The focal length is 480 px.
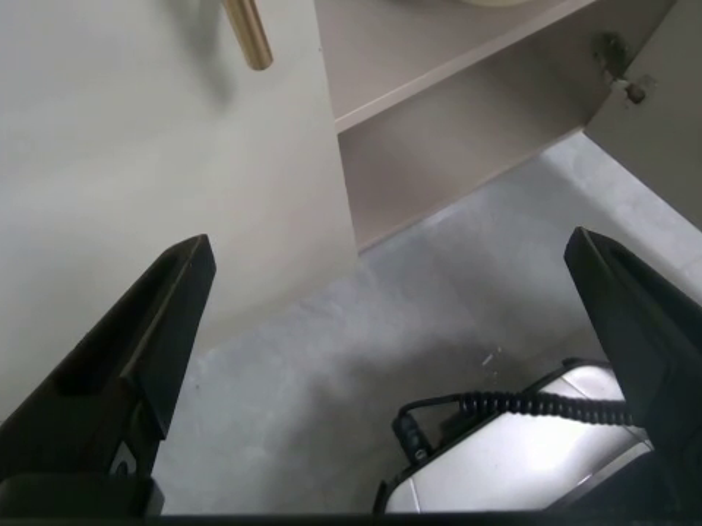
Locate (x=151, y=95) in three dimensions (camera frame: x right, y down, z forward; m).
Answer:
(-0.097, -0.081, 0.233)

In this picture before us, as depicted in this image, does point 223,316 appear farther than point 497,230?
No

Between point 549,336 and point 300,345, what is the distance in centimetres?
37.4

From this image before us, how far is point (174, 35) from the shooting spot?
212 mm

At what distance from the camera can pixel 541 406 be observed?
441 millimetres

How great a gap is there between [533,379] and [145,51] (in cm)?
65.7

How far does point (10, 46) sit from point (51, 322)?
0.245 m

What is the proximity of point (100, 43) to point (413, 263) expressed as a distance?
59.9 cm

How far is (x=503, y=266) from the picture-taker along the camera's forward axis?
74.6cm

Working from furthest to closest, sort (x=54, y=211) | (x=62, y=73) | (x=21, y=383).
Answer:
(x=21, y=383) → (x=54, y=211) → (x=62, y=73)

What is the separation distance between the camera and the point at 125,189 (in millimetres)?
281

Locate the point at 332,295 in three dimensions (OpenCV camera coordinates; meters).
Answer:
(-0.028, 0.051, 0.743)

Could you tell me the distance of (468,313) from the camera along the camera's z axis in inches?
28.57

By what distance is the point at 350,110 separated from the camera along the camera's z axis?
394 millimetres

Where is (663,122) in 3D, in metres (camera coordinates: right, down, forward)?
(0.381, -0.172, 0.574)

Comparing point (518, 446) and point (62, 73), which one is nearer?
point (62, 73)

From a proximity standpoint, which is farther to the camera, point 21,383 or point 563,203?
point 563,203

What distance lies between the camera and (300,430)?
683 mm

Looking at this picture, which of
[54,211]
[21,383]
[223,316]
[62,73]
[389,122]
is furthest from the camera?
[389,122]

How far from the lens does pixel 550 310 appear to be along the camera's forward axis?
0.724 m

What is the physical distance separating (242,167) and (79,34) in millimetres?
142

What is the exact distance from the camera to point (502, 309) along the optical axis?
0.727 metres

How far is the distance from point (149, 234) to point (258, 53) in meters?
0.175
